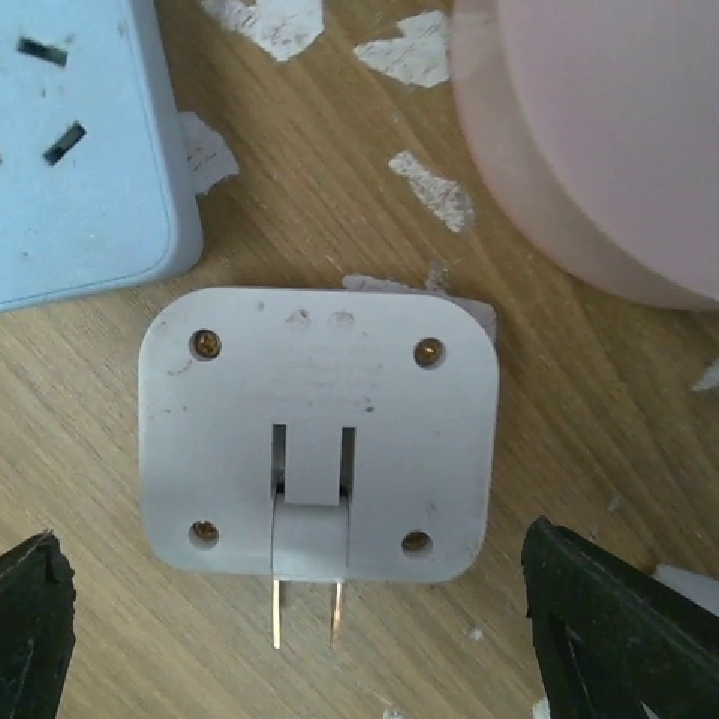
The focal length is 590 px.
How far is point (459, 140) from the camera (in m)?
0.113
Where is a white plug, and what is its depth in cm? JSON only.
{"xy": [318, 423], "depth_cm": 10.6}
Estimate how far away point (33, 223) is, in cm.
9.2
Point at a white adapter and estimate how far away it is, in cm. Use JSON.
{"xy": [26, 116], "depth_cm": 8.9}
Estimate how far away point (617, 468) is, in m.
0.121
